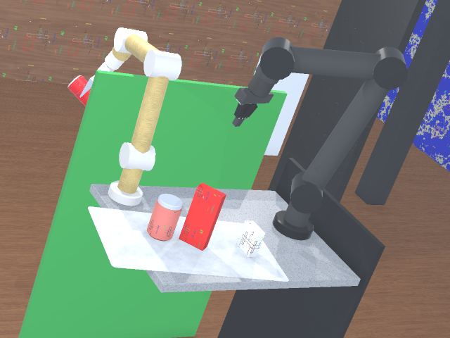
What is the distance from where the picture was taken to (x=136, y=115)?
10.456 feet

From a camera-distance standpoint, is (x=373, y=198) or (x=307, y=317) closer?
(x=307, y=317)

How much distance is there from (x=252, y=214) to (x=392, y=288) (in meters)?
1.804

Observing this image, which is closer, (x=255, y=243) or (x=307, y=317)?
(x=255, y=243)

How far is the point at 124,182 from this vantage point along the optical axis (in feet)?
9.826

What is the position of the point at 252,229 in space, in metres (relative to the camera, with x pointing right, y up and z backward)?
(0.083, -0.186, -2.957)

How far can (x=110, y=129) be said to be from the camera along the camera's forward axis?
124.75 inches

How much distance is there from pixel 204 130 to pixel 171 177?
20.4 cm

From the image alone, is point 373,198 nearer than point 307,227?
No

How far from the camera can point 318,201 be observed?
10.263ft

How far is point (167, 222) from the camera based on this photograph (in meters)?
2.849

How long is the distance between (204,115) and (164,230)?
23.69 inches

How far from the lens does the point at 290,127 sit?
251.98 inches

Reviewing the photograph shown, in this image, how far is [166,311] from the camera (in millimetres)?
3738

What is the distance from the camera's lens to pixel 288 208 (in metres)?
3.195

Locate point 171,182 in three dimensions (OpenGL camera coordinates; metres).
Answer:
(-0.187, -0.046, -3.411)

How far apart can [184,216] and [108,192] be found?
0.252 meters
